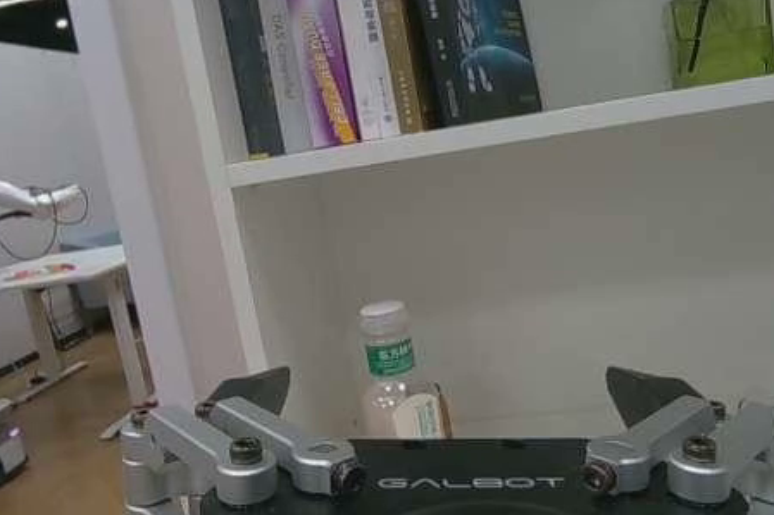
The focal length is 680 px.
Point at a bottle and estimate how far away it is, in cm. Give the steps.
Position in the image: (724, 42)
Opposite edges: (671, 26), (770, 17)
Size in pixels = sqrt((770 - 671)^2 + (26 - 17)^2) = 99 px
Actual size ≈ 9.2 cm
Depth = focal length * actual size / size in pixels = 680 * 9.2 / 99 = 63.2 cm
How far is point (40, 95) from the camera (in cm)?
497.9
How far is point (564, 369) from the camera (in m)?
0.781
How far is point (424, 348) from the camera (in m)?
0.773
